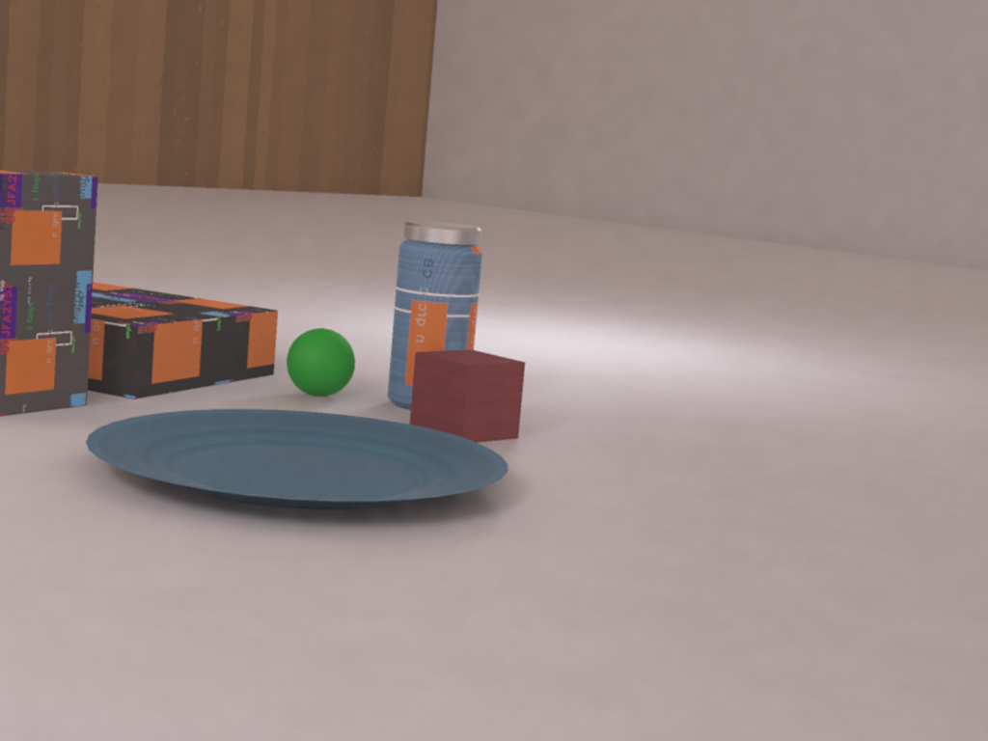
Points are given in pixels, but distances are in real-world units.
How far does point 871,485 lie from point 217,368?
1.767 feet

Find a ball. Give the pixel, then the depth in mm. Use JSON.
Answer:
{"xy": [320, 362], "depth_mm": 1256}

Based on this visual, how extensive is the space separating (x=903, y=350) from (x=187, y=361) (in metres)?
1.071

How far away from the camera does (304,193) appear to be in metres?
4.726

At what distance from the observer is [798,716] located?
0.644 meters

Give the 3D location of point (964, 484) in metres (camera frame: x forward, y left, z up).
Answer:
(1.160, -0.352, -0.085)

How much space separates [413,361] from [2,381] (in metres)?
0.323

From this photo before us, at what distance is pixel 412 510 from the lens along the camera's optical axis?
3.055 ft

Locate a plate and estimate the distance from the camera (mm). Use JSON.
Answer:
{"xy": [296, 457], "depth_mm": 1029}

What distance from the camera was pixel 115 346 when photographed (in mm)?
1204

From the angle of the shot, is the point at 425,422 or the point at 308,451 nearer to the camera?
the point at 308,451

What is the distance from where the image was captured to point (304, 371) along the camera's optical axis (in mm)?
1259

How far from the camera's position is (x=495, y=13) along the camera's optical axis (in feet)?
16.221

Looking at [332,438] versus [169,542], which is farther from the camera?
[332,438]

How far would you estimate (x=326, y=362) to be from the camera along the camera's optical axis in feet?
4.122

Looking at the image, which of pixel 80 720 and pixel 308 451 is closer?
pixel 80 720

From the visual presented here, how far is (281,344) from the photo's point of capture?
5.111 feet

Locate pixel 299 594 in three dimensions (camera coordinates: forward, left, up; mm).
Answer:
(748, 94, -108)

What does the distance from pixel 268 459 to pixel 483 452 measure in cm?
14.2
